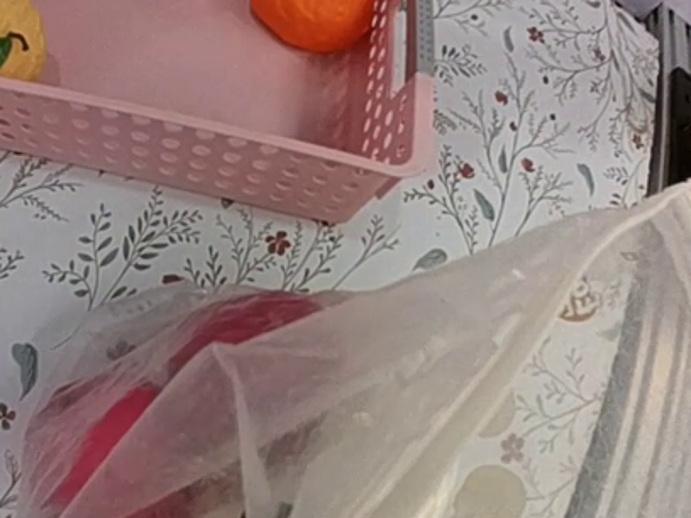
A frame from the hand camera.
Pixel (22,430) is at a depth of 24 cm.
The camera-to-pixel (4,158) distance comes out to 28 cm.
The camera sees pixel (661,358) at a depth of 39 cm.
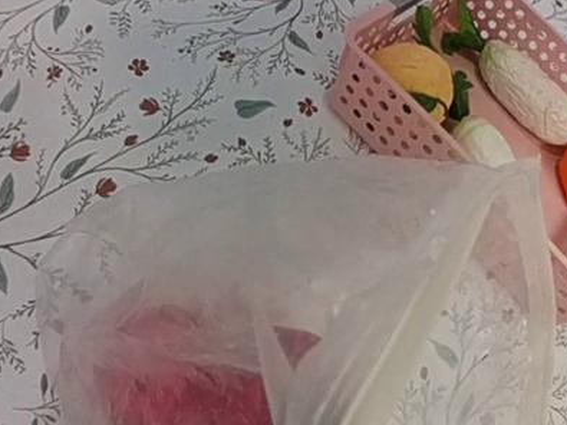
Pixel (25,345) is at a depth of 28 cm.
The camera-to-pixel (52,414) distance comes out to 27 cm.
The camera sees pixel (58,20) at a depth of 37 cm.
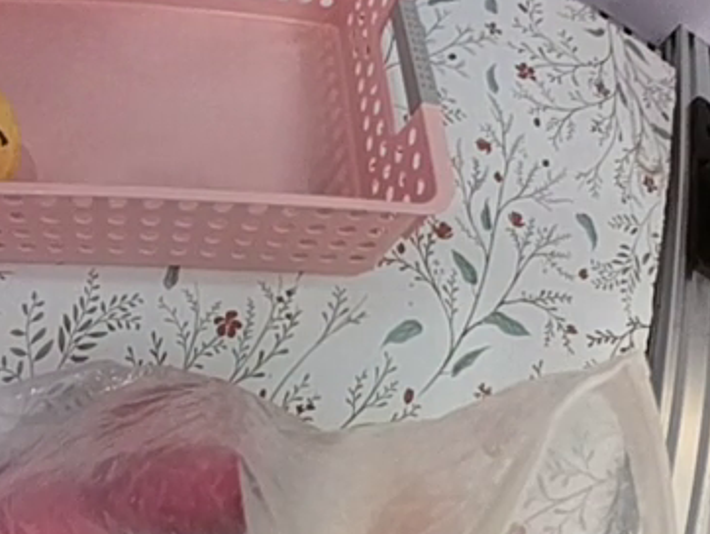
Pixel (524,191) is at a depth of 43 cm.
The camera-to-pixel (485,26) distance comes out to 50 cm.
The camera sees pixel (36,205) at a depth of 25 cm.
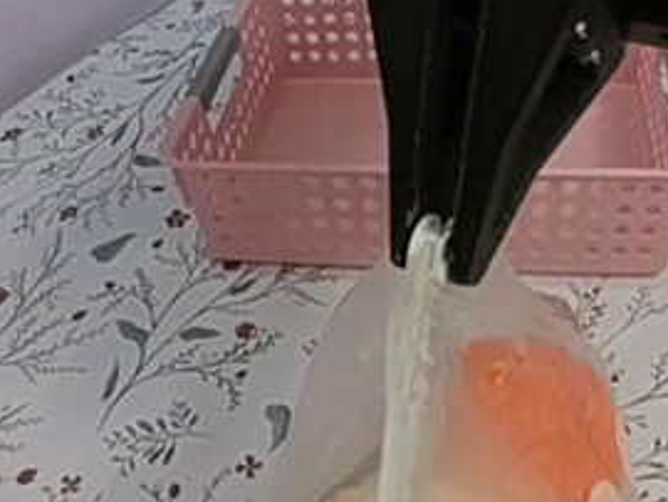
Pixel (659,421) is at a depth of 39 cm.
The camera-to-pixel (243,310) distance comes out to 48 cm.
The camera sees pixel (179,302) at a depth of 49 cm.
